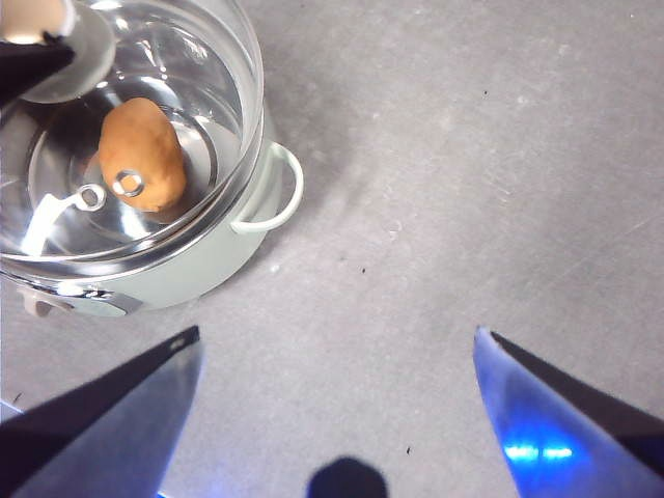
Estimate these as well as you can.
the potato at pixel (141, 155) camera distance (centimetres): 36
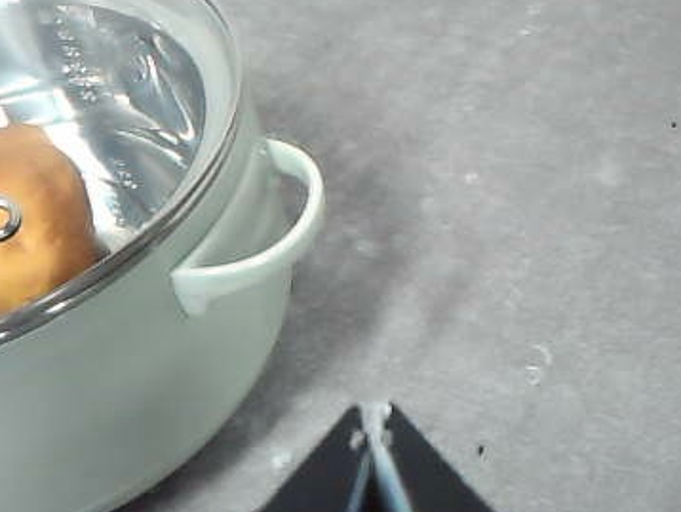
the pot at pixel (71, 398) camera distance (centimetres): 29
